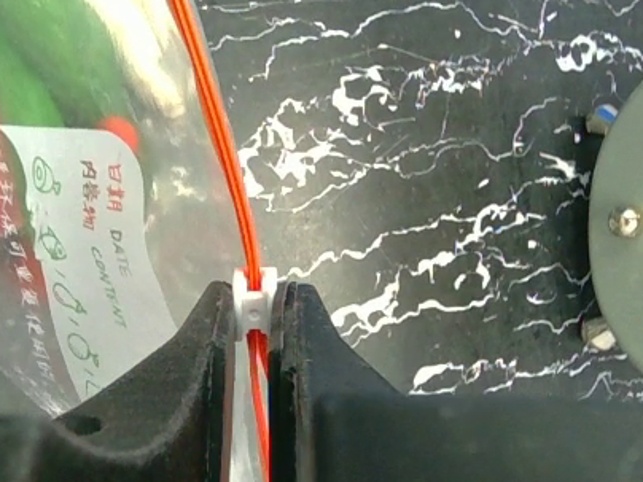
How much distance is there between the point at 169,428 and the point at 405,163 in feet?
1.247

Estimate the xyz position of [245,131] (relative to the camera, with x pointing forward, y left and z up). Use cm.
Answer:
(39.2, 4.3, 6.3)

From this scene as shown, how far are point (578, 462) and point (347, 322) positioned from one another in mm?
390

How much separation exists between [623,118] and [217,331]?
1.383ft

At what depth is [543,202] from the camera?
0.492 m

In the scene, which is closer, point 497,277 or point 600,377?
point 497,277

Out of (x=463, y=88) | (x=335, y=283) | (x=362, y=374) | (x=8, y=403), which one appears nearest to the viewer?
(x=362, y=374)

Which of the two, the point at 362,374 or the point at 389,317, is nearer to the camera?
the point at 362,374

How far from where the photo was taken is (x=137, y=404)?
8.3 centimetres

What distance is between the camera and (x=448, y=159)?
455mm

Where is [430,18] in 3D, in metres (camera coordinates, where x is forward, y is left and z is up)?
(0.450, -0.071, 0.146)

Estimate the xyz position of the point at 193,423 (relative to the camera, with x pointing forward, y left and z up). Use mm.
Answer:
(76, 14, -20)

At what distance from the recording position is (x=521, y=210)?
483 mm

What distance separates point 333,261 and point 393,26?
0.510 feet

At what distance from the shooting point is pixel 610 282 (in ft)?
1.522

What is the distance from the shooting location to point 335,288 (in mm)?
416

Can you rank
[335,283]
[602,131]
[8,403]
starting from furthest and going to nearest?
[602,131], [335,283], [8,403]

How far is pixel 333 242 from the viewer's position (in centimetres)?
41.6

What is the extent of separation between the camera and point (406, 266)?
440 mm

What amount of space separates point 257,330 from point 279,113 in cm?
28.0

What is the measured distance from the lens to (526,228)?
485mm

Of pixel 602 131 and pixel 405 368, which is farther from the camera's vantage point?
pixel 602 131

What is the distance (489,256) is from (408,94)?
0.123 metres
